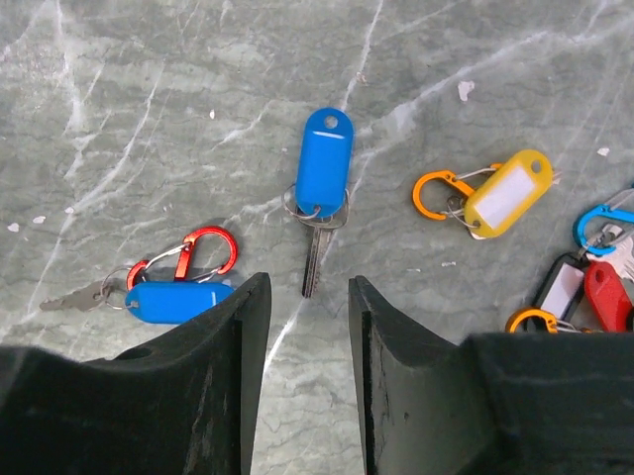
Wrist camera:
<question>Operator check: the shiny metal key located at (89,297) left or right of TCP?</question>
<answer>The shiny metal key located at (89,297)? left.</answer>
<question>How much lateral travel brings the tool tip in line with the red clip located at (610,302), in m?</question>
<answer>Maybe 0.14 m right.</answer>
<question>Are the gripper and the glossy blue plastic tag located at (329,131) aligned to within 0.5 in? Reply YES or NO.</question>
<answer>NO</answer>
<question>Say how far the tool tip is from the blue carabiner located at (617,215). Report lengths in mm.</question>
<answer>151 mm, roughly.</answer>
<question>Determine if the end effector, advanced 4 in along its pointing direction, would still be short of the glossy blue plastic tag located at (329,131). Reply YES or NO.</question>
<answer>NO</answer>
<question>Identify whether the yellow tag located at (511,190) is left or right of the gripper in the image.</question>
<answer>Right, as far as I can tell.</answer>
